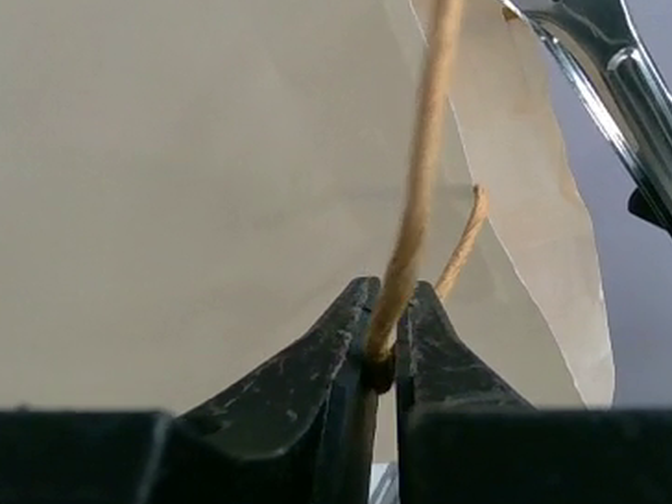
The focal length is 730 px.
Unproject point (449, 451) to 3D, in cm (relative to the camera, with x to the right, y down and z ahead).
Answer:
(0.5, 0.9, 3.4)

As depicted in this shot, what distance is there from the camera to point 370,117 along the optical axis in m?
0.18

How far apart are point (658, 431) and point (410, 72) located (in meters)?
0.15

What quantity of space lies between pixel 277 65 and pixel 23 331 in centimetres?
13.1

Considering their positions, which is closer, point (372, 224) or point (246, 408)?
point (246, 408)

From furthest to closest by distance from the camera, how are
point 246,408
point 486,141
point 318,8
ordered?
point 486,141, point 318,8, point 246,408

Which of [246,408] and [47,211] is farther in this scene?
[47,211]

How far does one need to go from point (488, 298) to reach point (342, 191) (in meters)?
0.05

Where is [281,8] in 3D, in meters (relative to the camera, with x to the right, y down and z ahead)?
(-0.013, -0.060, 0.177)

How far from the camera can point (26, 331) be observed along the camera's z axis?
0.818ft

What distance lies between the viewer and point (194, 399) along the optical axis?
251 mm

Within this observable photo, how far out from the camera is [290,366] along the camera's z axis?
9.9cm

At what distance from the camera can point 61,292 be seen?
237 millimetres

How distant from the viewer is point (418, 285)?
0.459 ft

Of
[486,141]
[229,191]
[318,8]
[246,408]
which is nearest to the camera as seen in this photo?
[246,408]

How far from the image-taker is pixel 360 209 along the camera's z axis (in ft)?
0.66

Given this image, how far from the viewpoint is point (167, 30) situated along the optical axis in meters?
0.19

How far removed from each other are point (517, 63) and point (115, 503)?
24.8 cm

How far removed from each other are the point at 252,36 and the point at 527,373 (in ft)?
0.40

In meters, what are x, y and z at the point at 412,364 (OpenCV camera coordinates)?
(0.010, 0.015, 0.096)

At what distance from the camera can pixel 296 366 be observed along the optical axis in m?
0.10

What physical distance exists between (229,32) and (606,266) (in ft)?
2.41
